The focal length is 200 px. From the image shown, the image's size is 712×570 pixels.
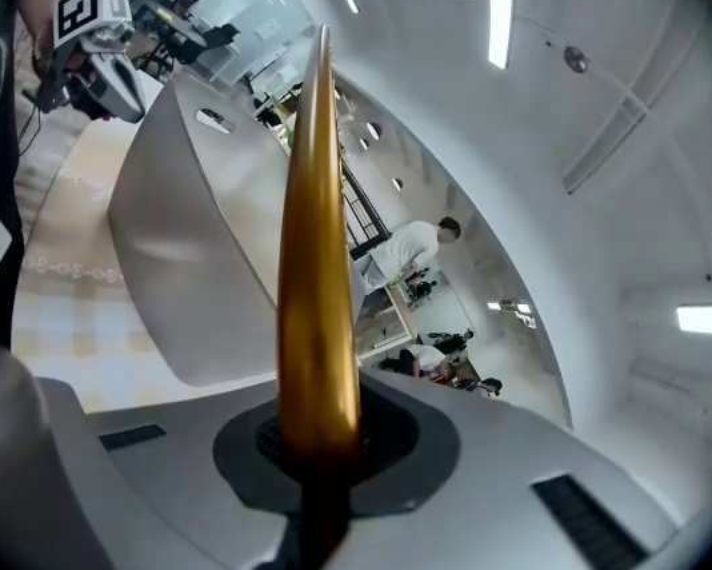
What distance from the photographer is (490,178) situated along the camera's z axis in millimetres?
2067

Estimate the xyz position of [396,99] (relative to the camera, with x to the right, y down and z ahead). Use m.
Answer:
(0.724, -2.989, 2.490)

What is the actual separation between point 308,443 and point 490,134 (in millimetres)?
3357

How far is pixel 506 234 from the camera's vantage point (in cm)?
202.8

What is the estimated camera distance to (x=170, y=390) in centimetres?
19.3

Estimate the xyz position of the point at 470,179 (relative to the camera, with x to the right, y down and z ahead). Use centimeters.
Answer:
(145.8, -128.8, 216.6)

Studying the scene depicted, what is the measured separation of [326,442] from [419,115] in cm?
358.7

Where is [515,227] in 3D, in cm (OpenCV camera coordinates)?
(187.6, -62.5, 198.1)

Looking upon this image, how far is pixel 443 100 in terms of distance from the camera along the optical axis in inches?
86.88

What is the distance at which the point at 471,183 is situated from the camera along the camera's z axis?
7.089 ft

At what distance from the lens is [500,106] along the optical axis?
1.87 meters

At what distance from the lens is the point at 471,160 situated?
214.1 cm

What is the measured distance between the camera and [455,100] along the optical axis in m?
2.14

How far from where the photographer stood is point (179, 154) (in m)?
0.10
